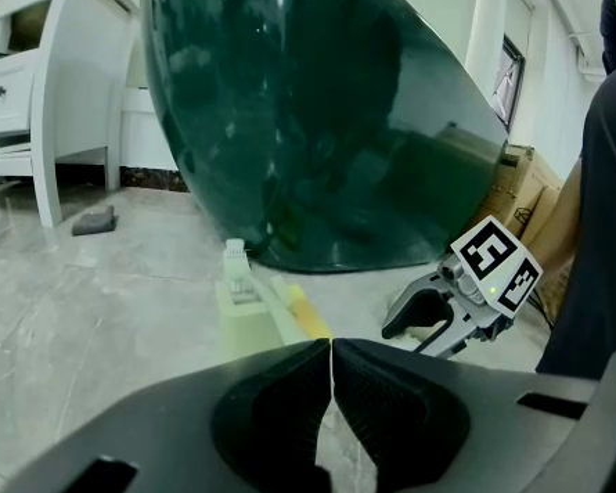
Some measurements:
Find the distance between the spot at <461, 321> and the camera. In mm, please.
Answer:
191
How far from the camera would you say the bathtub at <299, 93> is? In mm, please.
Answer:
258
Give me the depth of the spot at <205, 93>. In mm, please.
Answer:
260
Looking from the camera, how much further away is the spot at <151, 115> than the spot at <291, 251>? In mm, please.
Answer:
179
